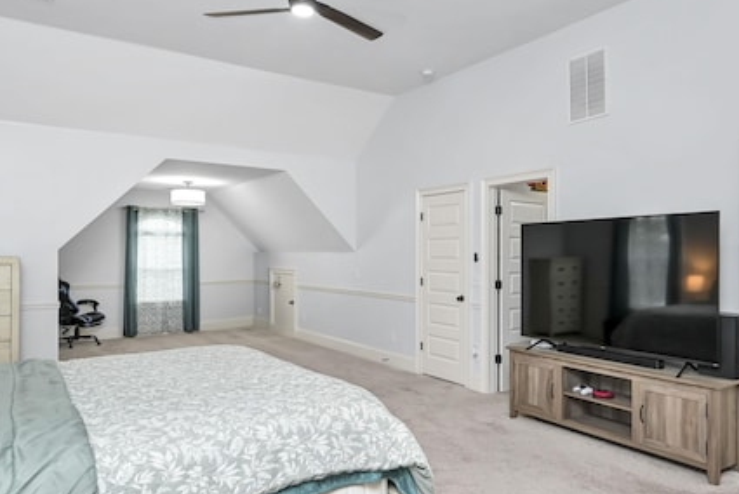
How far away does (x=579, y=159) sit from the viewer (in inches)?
163

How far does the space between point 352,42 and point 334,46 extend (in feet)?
0.58

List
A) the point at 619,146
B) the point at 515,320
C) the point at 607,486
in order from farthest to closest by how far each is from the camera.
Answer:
the point at 515,320 → the point at 619,146 → the point at 607,486

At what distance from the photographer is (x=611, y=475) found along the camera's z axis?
3084 millimetres

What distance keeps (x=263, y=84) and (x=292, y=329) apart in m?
4.15

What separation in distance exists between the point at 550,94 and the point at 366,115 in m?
2.51

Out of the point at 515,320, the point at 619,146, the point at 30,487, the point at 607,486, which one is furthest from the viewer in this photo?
the point at 515,320

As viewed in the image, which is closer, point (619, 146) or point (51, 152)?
point (619, 146)

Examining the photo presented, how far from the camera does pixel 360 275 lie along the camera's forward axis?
6.90 metres

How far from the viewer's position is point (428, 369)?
5.72 metres

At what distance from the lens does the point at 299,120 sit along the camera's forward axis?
6.17 m

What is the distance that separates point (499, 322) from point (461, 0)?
2786mm

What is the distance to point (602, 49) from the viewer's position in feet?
13.0

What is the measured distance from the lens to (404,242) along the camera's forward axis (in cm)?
610

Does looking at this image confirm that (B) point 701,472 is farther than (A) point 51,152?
No

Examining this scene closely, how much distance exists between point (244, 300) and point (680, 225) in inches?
313

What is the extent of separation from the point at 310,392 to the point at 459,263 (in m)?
3.24

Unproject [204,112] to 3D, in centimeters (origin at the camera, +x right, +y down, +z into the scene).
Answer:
(-166, -136, 570)

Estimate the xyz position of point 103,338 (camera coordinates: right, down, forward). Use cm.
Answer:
(-404, 140, 856)

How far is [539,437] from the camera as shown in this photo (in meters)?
3.77

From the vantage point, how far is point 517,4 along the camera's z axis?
3847 mm

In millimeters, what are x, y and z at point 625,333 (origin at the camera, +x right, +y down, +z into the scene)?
(1698, 573, 3498)

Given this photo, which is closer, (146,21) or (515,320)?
(146,21)
